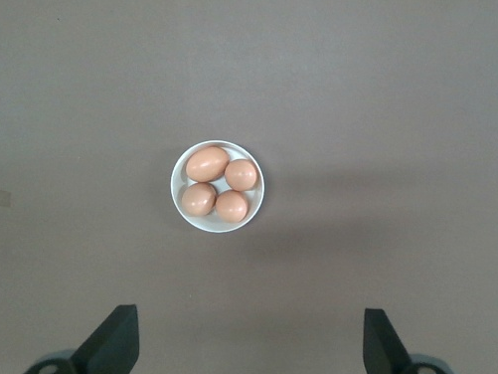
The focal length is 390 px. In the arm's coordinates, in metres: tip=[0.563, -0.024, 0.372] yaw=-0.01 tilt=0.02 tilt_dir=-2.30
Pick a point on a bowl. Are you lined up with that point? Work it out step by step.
Bowl: at (212, 224)
Spot straight below the gripper: (273, 184)
Error right in the picture: about -0.079 m
Error up in the picture: about -0.047 m
Picture right, in the arm's axes = (cos(yaw), sin(yaw)) = (cos(-0.01), sin(-0.01)) = (1.000, -0.010)
Picture up, in the arm's axes = (-sin(yaw), cos(yaw)) = (0.010, 1.000)
Move = error right * picture right + error up * picture up = -0.079 * (1.000, -0.010) + (-0.047) * (0.010, 1.000) = (-0.079, -0.046) m
New position = tip + move = (0.563, -0.024) + (-0.079, -0.046) = (0.484, -0.070) m
Length of the move = sqrt((-0.079)^2 + (-0.046)^2) = 0.091 m
Lined up (within 0.02 m)? 0.091 >= 0.02, so no
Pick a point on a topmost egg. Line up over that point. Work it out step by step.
Topmost egg: at (208, 164)
Spot straight below the gripper: (273, 184)
Error right in the picture: about -0.081 m
Error up in the picture: about 0.032 m
Picture right, in the arm's axes = (cos(yaw), sin(yaw)) = (cos(-0.01), sin(-0.01)) = (1.000, -0.010)
Picture up, in the arm's axes = (-sin(yaw), cos(yaw)) = (0.010, 1.000)
Move = error right * picture right + error up * picture up = -0.081 * (1.000, -0.010) + 0.032 * (0.010, 1.000) = (-0.081, 0.033) m
New position = tip + move = (0.563, -0.024) + (-0.081, 0.033) = (0.482, 0.009) m
Length of the move = sqrt((-0.081)^2 + 0.033^2) = 0.087 m
Already lined up (within 0.02 m)? 0.087 >= 0.02, so no
